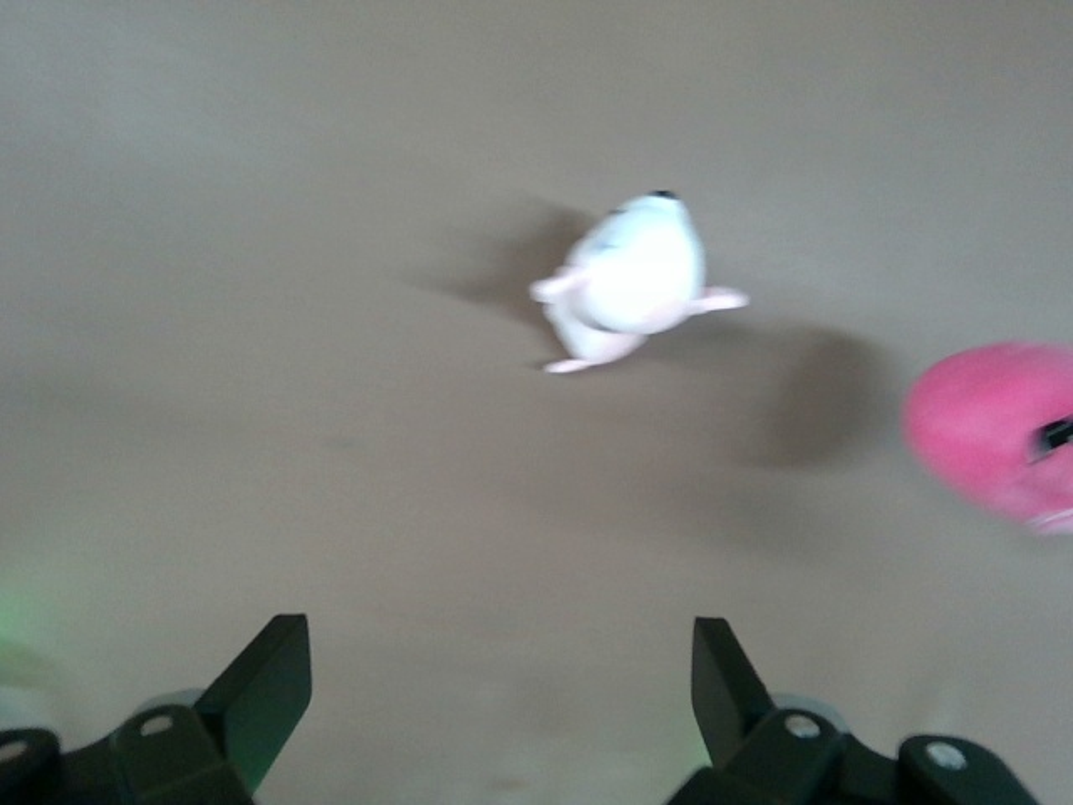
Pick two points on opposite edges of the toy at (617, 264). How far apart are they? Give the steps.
Physical size ≈ 9.7 cm
Edges: (600, 224), (648, 336)
Size in the image = √((648 − 600)² + (336 − 224)²) = 122 px
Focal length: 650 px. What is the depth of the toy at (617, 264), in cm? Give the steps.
Depth = focal length × physical size / size in the image = 650 × 9.7 / 122 = 51.7 cm
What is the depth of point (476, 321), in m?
0.640
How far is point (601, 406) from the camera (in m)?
0.678
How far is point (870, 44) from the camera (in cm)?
64.1
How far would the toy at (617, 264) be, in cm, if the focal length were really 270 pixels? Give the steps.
Depth = focal length × physical size / size in the image = 270 × 9.7 / 122 = 21.5 cm
